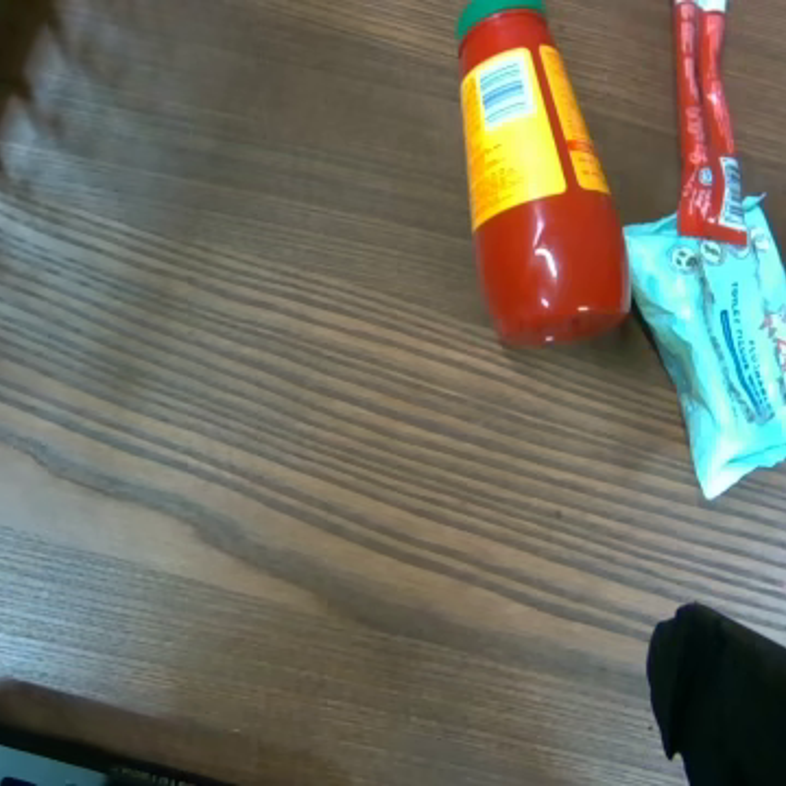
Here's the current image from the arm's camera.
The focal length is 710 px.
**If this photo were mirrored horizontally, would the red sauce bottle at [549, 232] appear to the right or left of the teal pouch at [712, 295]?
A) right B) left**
A) right

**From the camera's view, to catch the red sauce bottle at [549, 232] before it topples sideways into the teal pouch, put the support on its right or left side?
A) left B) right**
B) right

